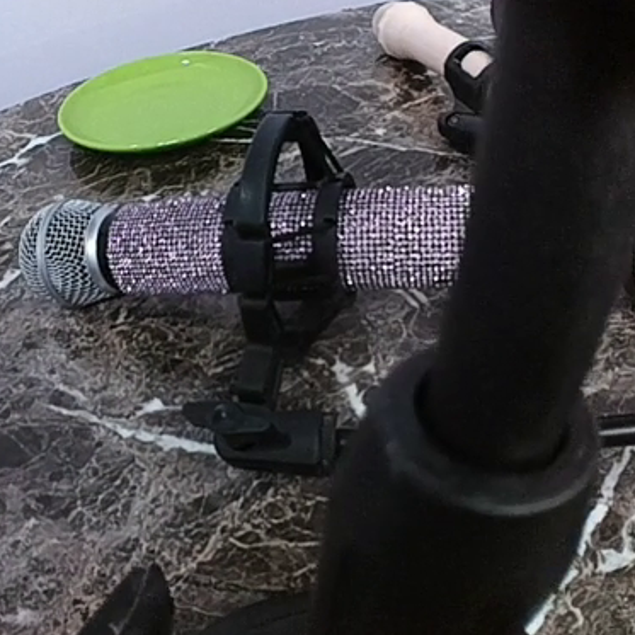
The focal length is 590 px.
> If this image were spun half a turn, would the gripper appear right of the microphone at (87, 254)?
No.
> Of the gripper's left or right sides in the wrist camera view, which one has the microphone?
Left.
> Would the horizontal pixel coordinate of the centre be larger than that of the green plate at (171, 101)?
Yes.
